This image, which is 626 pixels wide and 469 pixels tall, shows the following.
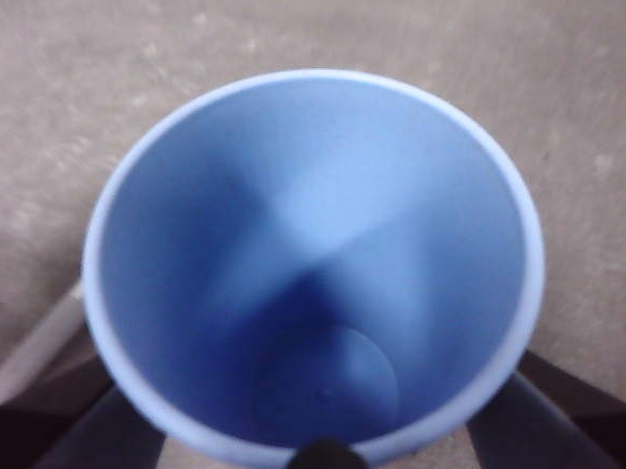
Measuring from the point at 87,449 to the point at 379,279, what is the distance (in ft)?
0.27

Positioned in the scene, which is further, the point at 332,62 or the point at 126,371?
the point at 332,62

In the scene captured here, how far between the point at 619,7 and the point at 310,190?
48.8 cm

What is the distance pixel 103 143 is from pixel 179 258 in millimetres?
329

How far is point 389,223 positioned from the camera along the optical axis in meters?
0.12

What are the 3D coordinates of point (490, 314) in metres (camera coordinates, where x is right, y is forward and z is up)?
(0.031, 0.085, -0.014)

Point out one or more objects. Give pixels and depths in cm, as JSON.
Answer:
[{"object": "grey table", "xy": [98, 66], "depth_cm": 45.9}, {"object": "cup", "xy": [310, 279], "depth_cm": 14.7}]

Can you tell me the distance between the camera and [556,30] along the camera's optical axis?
1.443 feet

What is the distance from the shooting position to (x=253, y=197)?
0.12 metres

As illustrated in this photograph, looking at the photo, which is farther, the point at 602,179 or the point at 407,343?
the point at 602,179

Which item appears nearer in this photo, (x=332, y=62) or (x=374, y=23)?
(x=332, y=62)

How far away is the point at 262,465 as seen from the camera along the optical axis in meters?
0.06

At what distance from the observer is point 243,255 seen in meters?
0.13

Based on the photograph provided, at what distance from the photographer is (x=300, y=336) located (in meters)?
0.16

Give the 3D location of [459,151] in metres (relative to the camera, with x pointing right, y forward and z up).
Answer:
(0.029, 0.094, 0.016)

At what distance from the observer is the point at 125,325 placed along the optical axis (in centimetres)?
8.0

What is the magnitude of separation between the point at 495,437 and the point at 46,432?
8.5 cm

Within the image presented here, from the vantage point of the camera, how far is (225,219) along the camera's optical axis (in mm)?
117
